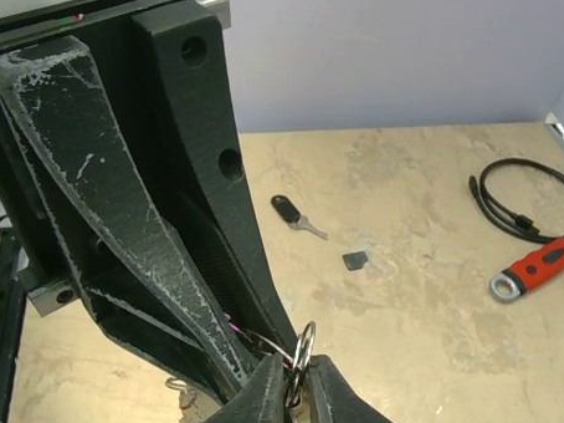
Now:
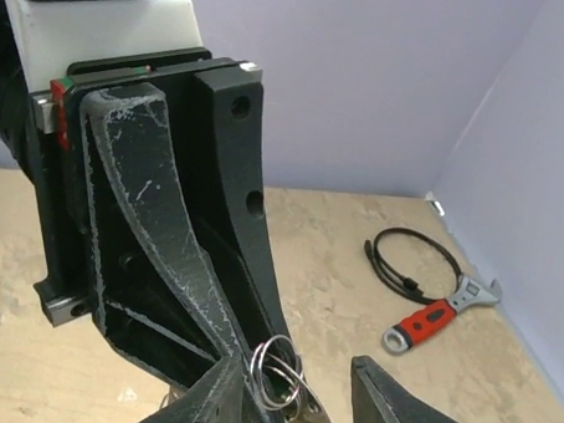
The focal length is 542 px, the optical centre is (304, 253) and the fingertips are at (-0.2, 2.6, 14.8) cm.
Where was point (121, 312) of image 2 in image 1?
[103, 299]
